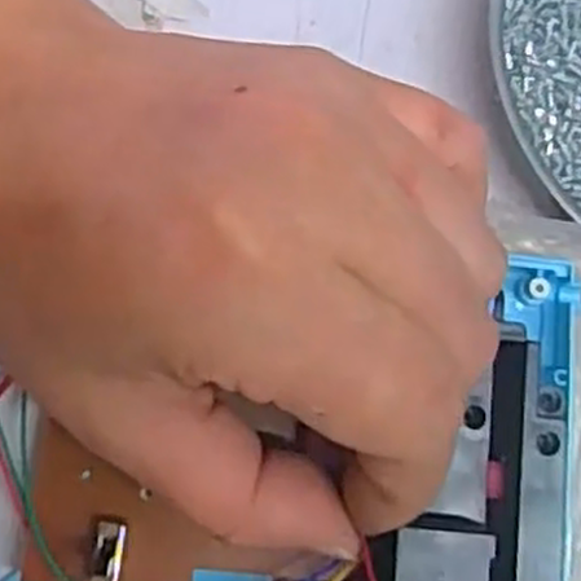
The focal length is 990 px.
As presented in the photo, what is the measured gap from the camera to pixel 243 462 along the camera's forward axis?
0.194 meters

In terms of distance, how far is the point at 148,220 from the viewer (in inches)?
6.11

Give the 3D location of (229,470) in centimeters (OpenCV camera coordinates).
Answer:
(-1.1, 3.2, 19.2)

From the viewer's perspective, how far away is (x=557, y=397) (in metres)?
0.232

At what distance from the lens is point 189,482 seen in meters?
0.191

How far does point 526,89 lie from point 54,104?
13.4 centimetres

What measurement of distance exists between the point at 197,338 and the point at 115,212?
0.024 m

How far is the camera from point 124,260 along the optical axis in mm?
156

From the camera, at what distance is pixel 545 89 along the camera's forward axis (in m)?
0.257

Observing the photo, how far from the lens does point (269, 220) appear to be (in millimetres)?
154

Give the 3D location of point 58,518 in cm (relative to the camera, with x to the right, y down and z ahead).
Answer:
(-4.8, 4.6, 22.2)

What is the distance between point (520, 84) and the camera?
25.6cm

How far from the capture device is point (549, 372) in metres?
0.232

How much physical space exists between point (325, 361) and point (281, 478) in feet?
0.151

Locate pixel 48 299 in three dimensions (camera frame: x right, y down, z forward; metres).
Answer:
(-0.039, 0.001, 0.164)
